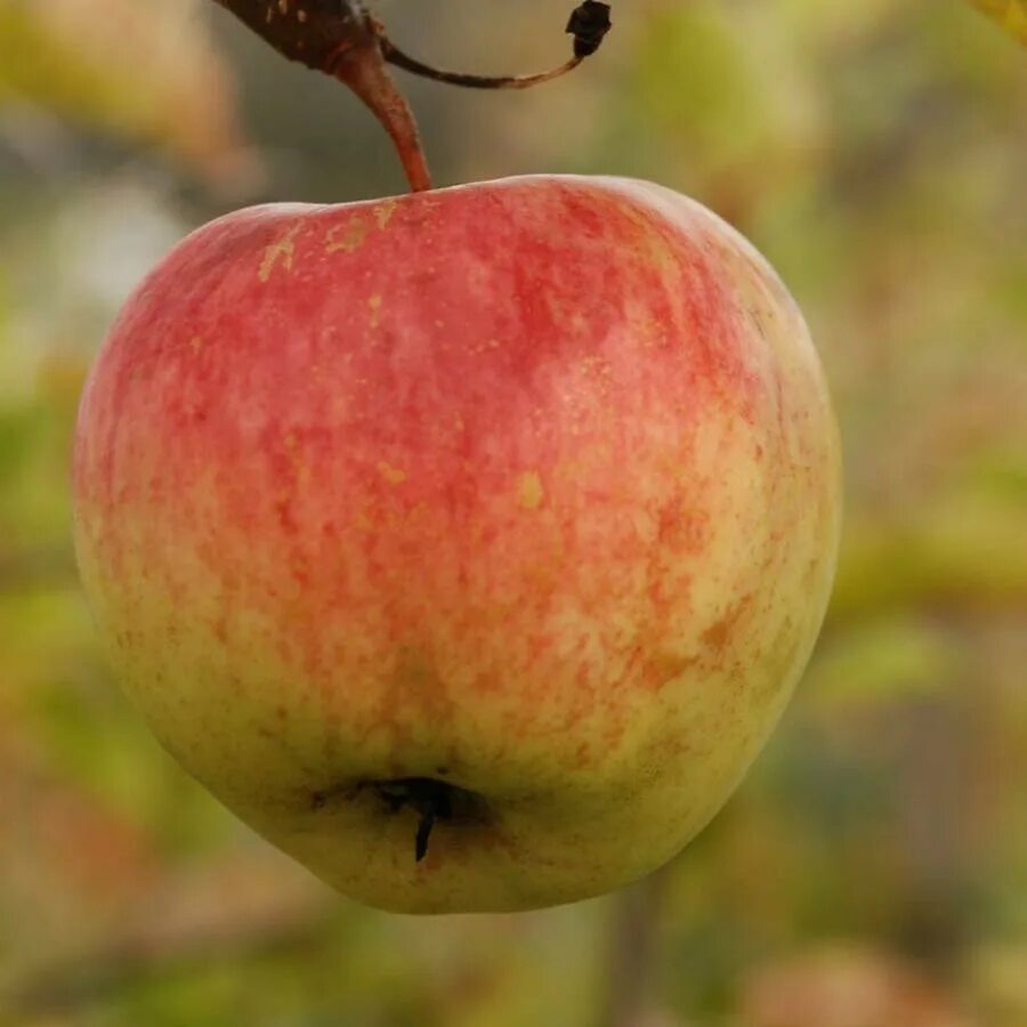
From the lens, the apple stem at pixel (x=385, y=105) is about 257 mm away.
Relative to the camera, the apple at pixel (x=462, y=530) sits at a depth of 238 mm.
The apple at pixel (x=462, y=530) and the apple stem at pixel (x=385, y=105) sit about 46 mm from each other.
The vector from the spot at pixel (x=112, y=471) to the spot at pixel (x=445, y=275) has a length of 38 mm.
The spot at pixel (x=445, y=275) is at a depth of 243 mm.
